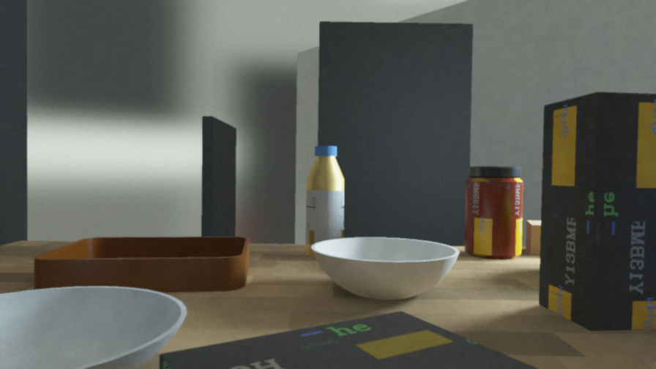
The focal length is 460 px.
The bottle at pixel (324,198) is how far from the camera (centimetres)? Round it. 59 cm
Please report the distance between the lens and the tray at pixel (147,269). (in centimetres) Round it. 41 cm
Estimate how far the tray at pixel (147,269) lies from the bowl at pixel (384,272) in the physical scene. (in centimetres) Round it. 21 cm
I'd like the distance from the camera to the bowl at pixel (384,272). (in centimetres) Round it. 36 cm
What's the distance from my viewpoint to the surface at (580,205) (centimetres)? Round it. 34 cm
